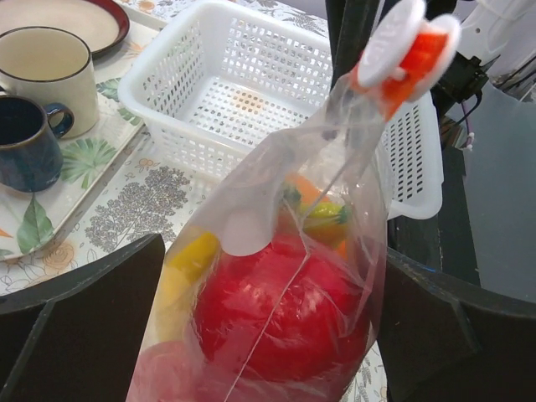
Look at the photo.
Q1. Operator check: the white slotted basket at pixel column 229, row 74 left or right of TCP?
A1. left

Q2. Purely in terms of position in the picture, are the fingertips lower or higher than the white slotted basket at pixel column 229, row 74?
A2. lower

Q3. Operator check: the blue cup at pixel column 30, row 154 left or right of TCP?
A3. left

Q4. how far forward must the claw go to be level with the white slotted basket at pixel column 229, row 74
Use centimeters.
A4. 40.3

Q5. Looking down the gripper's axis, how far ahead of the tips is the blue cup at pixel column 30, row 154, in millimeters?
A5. 138

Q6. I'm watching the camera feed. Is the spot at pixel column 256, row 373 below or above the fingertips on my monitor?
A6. below

